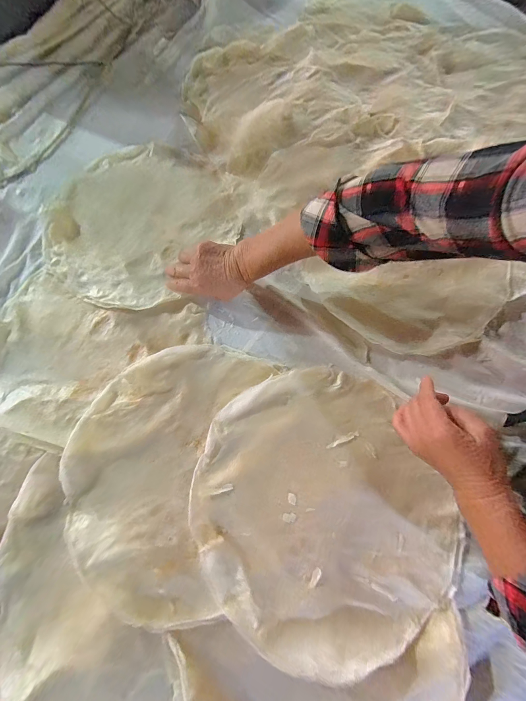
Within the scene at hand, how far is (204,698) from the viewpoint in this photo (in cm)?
28.8

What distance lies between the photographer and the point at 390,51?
59.3 centimetres

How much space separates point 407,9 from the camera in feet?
2.10

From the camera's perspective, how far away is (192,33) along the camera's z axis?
0.59m

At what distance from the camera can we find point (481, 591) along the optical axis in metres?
0.33

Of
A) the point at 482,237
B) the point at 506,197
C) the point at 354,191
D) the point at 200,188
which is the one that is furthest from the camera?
the point at 200,188

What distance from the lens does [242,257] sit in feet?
1.22

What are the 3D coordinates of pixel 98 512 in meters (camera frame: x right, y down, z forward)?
(-0.218, 0.215, 0.358)

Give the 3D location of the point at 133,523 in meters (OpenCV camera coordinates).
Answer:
(-0.169, 0.227, 0.354)

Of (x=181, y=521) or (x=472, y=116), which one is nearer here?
(x=181, y=521)

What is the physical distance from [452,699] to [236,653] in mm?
234

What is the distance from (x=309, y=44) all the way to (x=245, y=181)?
39.5 cm

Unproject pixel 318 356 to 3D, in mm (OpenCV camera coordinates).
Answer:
(88, 10, 428)

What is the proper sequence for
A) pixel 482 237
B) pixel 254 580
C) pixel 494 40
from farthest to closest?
pixel 494 40 → pixel 254 580 → pixel 482 237

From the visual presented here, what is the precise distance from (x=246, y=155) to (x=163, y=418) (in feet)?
1.58

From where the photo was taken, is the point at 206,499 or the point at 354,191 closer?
the point at 354,191

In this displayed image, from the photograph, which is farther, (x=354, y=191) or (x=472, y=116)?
(x=472, y=116)

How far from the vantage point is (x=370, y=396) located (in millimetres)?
412

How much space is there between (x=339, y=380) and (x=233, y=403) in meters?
0.17

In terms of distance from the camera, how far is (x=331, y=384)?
415mm

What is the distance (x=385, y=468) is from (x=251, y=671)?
285 mm

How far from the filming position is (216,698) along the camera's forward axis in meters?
0.29

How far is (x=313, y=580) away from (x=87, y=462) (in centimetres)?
32.8
